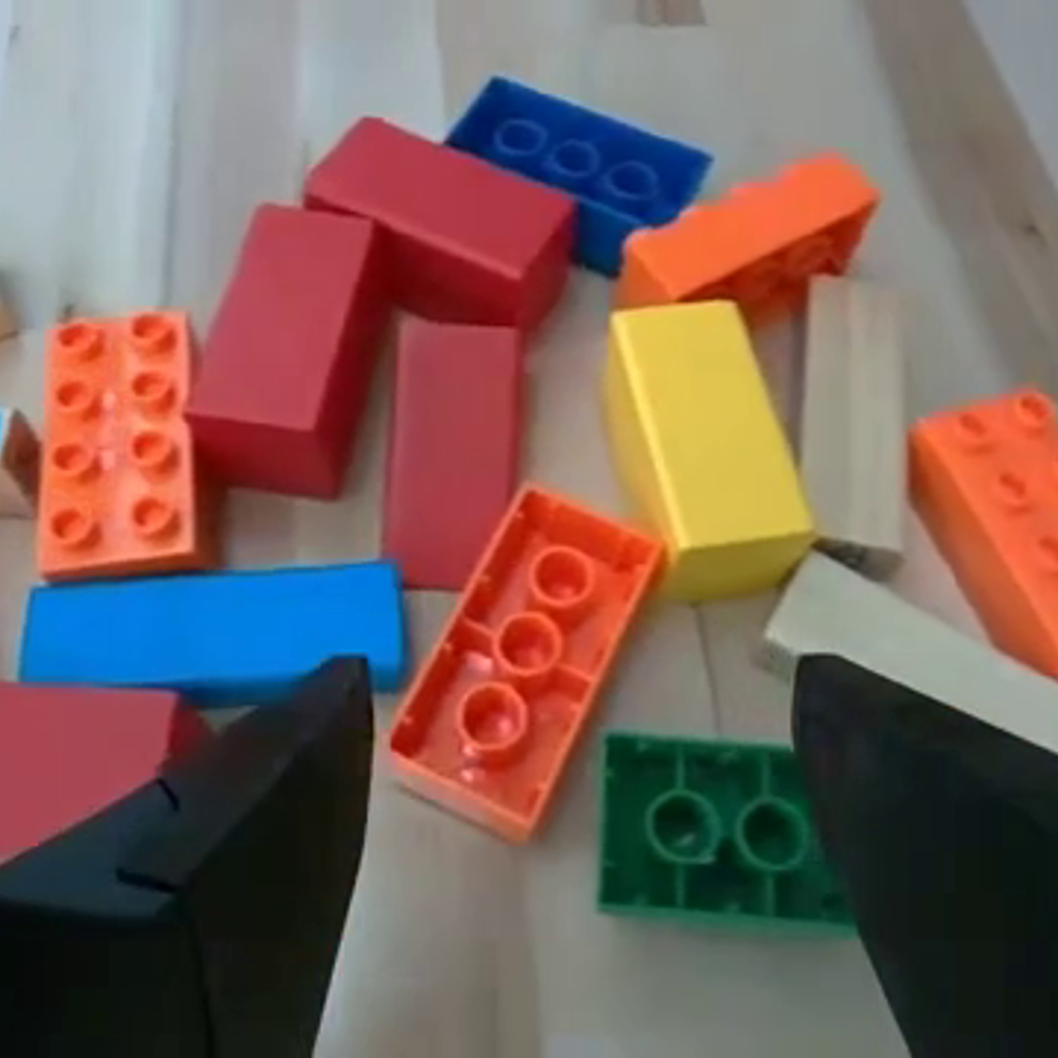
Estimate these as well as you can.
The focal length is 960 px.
With the upturned orange brick located at column 527, row 656 as the reference, the small green brick located at column 724, row 830 lies to the right in the picture.
The small green brick located at column 724, row 830 is the target; the vertical direction the yellow brick located at column 700, row 445 needs to travel in the image is down.
If the robot picked up the yellow brick located at column 700, row 445, it would carry it to the tan bar by moving it to the right in the frame.
